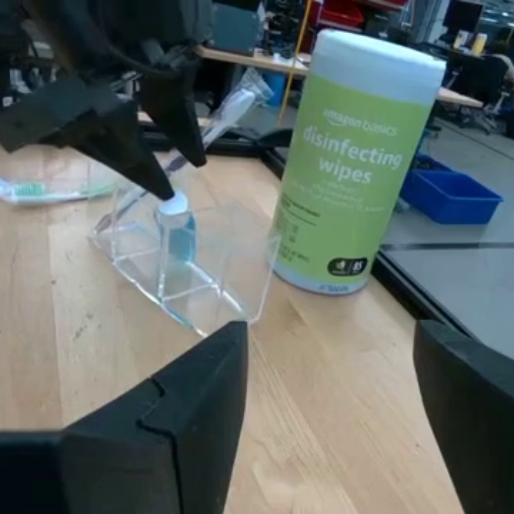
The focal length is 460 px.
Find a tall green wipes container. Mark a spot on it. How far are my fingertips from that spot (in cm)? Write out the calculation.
Where the fingertips would meet: pixel (330, 337), depth ≈ 10.9 cm
Tall green wipes container: pixel (371, 87), depth ≈ 33.3 cm
Ahead = object depth − fingertip depth = 33.3 − 10.9 = 22.4 cm
Right of the fingertips ≈ 5.2 cm
Down from the fingertips ≈ -14.3 cm
Straight-line distance = √(ahead² + right² + down²) = √(22.4² + 5.2² + (-14.3)²) = 27.1 cm
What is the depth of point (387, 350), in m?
0.378
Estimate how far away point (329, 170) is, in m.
0.369
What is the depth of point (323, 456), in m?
0.275
